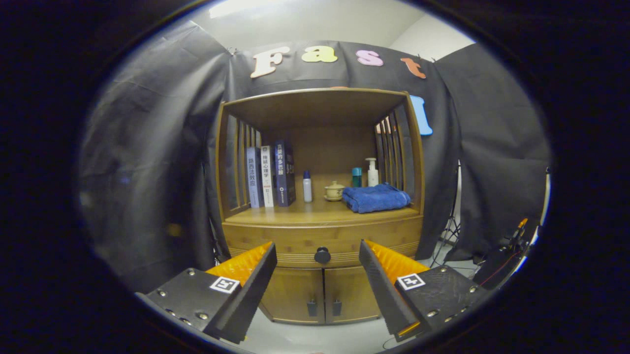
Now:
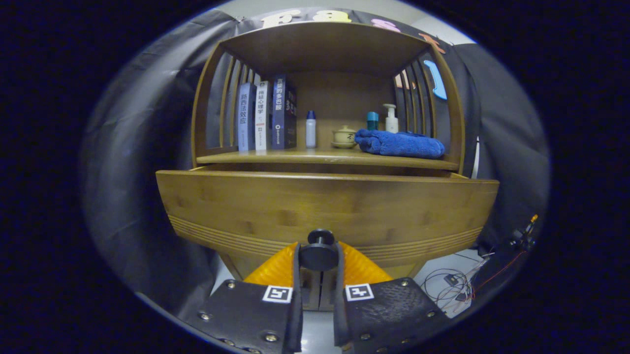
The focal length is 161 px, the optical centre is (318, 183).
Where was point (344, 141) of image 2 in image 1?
[334, 196]
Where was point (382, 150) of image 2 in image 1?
[360, 210]
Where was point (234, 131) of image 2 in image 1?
[246, 190]
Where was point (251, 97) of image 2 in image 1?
[257, 161]
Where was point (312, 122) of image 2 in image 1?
[308, 181]
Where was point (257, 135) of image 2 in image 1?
[265, 195]
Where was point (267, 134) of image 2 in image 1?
[273, 194]
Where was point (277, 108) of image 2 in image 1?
[280, 173]
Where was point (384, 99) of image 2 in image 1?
[367, 146]
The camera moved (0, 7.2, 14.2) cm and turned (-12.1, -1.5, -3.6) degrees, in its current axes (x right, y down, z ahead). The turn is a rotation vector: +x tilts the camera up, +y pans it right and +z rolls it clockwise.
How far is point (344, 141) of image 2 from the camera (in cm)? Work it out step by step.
Match in image 1: (334, 196)
Lens distortion: too large to triangulate
Estimated depth ≈ 45.9 cm
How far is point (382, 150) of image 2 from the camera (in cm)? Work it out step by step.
Match in image 1: (360, 210)
Lens distortion: too large to triangulate
Estimated depth ≈ 27.7 cm
